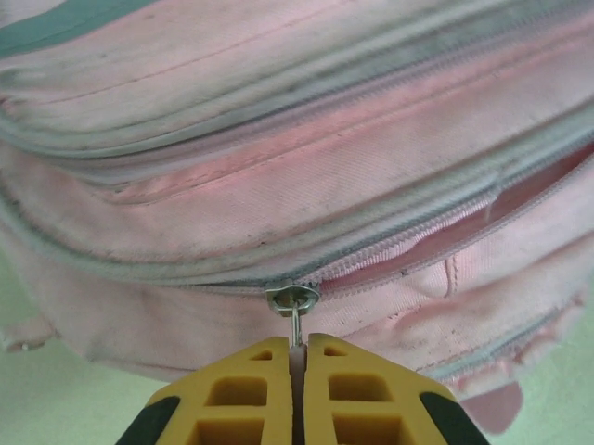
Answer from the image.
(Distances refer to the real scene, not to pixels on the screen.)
d(point (x=585, y=338), point (x=519, y=422)): 6.4 cm
distance from camera to point (x=564, y=387): 19.7 cm
camera-to-point (x=233, y=356) distance: 7.9 cm
point (x=108, y=412) depth: 16.7 cm
range to point (x=519, y=422): 19.0 cm
estimated depth of point (x=585, y=338): 20.5 cm
camera-to-point (x=95, y=390) distance: 16.8 cm
point (x=108, y=412) distance from point (x=564, y=387): 23.8 cm
